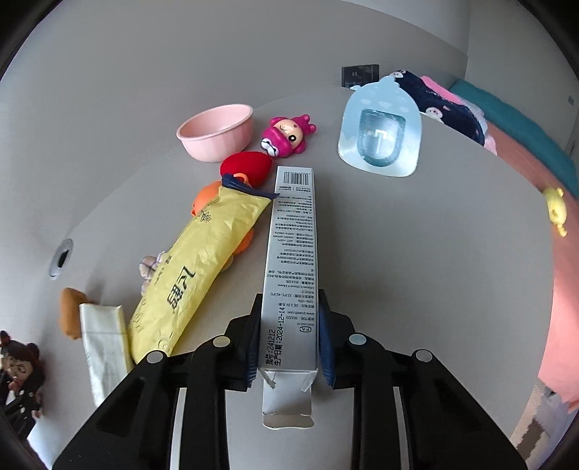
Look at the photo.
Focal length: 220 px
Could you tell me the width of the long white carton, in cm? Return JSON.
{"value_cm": 2.7}
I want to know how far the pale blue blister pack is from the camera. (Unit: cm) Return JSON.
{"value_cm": 18.1}
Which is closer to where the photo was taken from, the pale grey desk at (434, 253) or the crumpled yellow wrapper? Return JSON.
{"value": "crumpled yellow wrapper"}
